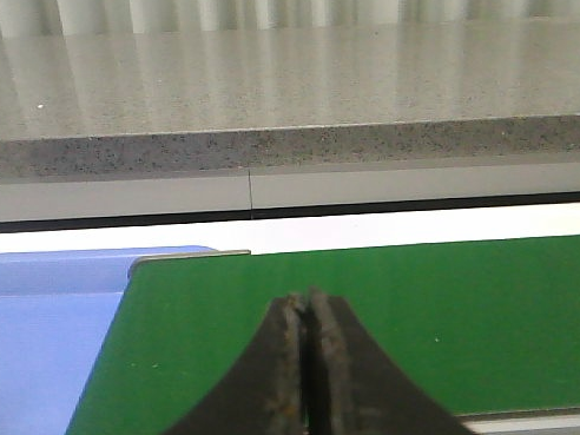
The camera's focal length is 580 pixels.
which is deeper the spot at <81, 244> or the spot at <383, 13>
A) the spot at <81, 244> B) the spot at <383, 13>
B

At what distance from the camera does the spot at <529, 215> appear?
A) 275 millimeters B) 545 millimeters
B

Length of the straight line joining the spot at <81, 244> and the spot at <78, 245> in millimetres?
3 millimeters.

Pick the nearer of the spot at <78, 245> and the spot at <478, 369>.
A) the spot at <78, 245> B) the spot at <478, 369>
B

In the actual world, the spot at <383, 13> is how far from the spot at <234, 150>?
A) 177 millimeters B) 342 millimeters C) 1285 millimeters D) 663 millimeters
D

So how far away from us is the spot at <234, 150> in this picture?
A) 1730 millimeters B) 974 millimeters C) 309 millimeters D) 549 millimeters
D

